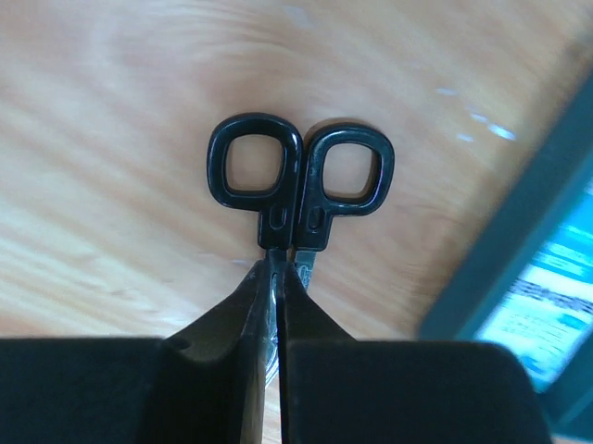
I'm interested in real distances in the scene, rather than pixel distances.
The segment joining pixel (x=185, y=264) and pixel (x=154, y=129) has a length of 52 millimetres.
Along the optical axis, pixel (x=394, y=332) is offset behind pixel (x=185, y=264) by 27 millimetres.
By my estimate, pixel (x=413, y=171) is 141 millimetres from the camera.
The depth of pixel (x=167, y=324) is 163 millimetres.
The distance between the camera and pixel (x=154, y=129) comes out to 126 millimetres.
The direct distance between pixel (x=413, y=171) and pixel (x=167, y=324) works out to 114 millimetres.
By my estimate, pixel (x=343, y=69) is 123 millimetres from the camera.
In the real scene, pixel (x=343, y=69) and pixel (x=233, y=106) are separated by 36 millimetres, point to point.
